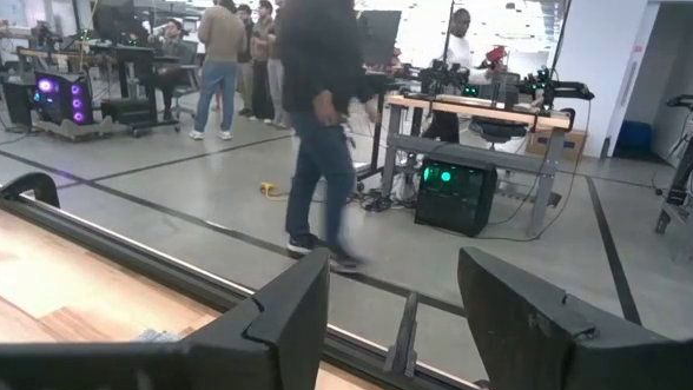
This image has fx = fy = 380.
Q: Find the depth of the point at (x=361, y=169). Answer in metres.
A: around 3.50 m
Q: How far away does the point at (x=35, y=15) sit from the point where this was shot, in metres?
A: around 4.59 m
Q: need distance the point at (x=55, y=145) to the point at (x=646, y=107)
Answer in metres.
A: around 7.74 m
